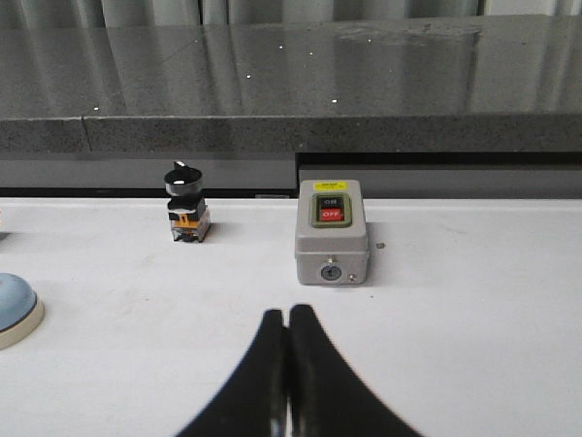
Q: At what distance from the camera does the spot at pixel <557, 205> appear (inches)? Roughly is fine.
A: 19 in
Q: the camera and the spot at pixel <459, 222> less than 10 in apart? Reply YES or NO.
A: NO
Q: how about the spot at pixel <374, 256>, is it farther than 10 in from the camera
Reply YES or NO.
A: YES
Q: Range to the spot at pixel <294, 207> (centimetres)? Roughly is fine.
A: 51 cm
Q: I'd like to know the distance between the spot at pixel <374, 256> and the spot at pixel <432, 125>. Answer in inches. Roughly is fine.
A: 6 in
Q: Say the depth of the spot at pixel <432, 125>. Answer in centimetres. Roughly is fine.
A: 46 cm
